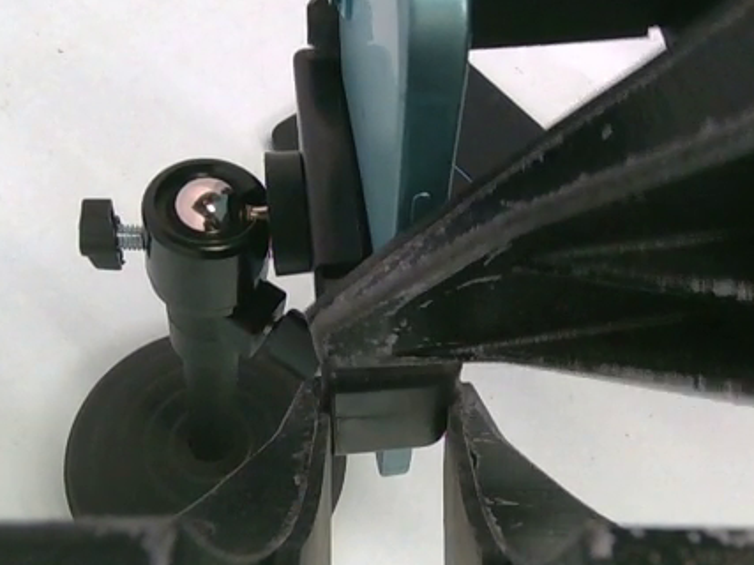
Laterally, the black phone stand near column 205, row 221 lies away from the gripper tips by 0.05 m left.
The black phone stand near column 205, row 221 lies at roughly 0.18 m from the camera.
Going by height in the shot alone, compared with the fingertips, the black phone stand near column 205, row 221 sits higher.
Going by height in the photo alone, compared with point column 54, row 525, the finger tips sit higher.
